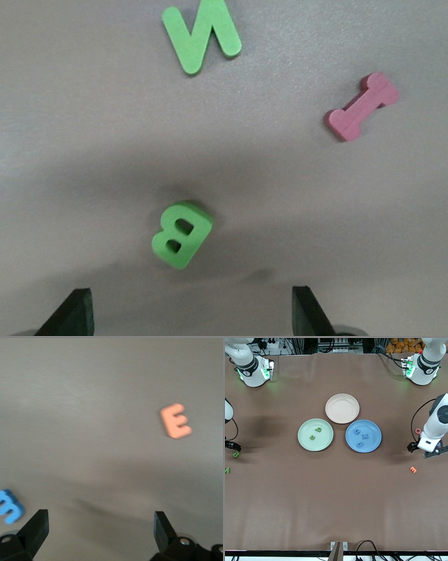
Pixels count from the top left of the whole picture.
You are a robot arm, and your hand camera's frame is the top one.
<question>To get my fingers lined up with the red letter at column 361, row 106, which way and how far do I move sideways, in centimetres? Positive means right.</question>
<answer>+8</answer>
